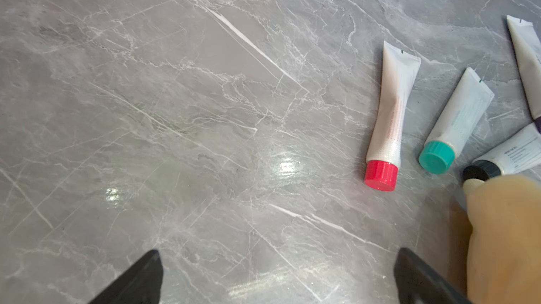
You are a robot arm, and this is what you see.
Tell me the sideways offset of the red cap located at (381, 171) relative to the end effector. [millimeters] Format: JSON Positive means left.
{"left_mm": -90}
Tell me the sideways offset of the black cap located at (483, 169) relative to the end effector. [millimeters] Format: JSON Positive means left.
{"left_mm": -210}
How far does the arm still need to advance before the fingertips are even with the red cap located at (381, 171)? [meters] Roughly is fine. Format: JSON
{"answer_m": 0.11}
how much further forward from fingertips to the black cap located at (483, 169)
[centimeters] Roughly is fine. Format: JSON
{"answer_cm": 14}
